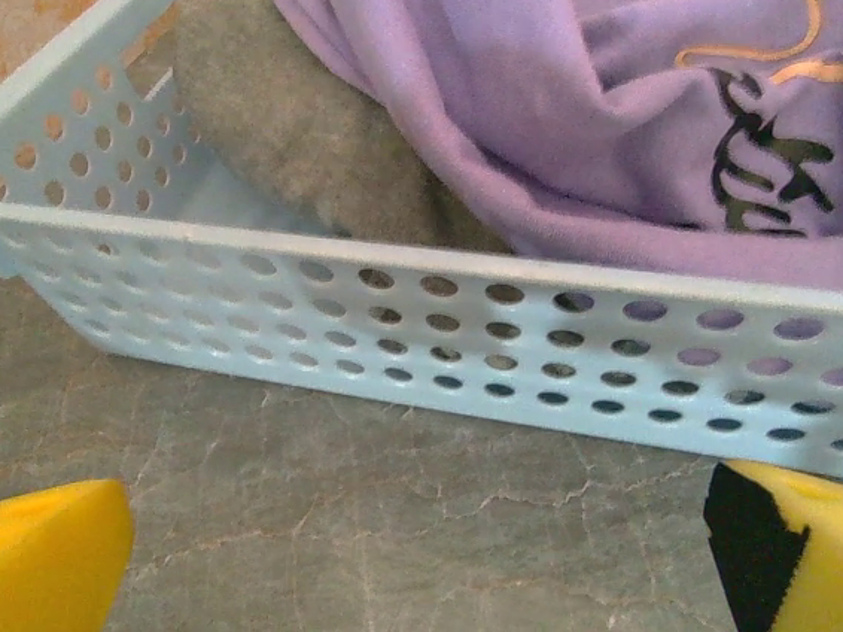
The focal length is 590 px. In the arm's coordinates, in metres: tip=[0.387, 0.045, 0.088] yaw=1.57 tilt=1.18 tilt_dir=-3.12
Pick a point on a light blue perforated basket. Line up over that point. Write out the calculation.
Light blue perforated basket: at (152, 257)
Going straight down, the gripper lands at: (434, 607)
Gap right in the picture ≈ -0.064 m
Gap up in the picture ≈ 0.061 m
Picture right, in the arm's axes = (cos(yaw), sin(yaw)) = (cos(1.57), sin(1.57)) = (0.001, 1.000)
Picture up, in the arm's axes = (-sin(yaw), cos(yaw)) = (-1.000, 0.001)
Move = gap right × picture right + gap up × picture up = -0.064 × (0.001, 1.000) + 0.061 × (-1.000, 0.001) = (-0.061, -0.064) m
Target = tip + move = (0.387, 0.045) + (-0.061, -0.064) = (0.326, -0.019) m
Length of the move = √((-0.061)² + (-0.064)²) = 0.088 m
Lined up before the move (within 0.02 m)? 0.088 ≥ 0.02, so no
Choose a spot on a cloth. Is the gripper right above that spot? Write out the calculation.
Cloth: at (642, 97)
Going straight down, the gripper lands at: (434, 607)
Gap right in the picture ≈ 0.047 m
Gap up in the picture ≈ 0.067 m
Picture right, in the arm's axes = (cos(yaw), sin(yaw)) = (cos(1.57), sin(1.57)) = (0.001, 1.000)
Picture up, in the arm's axes = (-sin(yaw), cos(yaw)) = (-1.000, 0.001)
Move = gap right × picture right + gap up × picture up = 0.047 × (0.001, 1.000) + 0.067 × (-1.000, 0.001) = (-0.067, 0.047) m
Target = tip + move = (0.387, 0.045) + (-0.067, 0.047) = (0.320, 0.092) m
Length of the move = √((-0.067)² + 0.047²) = 0.082 m
Lined up (within 0.02 m)? 0.082 ≥ 0.02, so no
